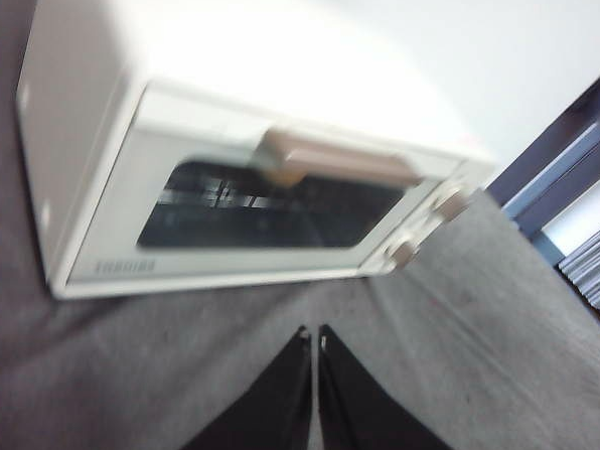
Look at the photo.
Along the camera's optical axis, how much farther is the spot at pixel (188,411) than the spot at pixel (363,435)? approximately 26.4 centimeters
What depth does the camera see the spot at pixel (315,322) at? approximately 46.5 centimeters
the spot at pixel (273,251) or the spot at pixel (119,113) nearer to camera the spot at pixel (119,113)
Check whether the distance from the camera to the spot at pixel (78,356) is below 66 centimeters. yes
How far from the spot at pixel (78,356) is the spot at pixel (273,251)? approximately 16.5 centimeters
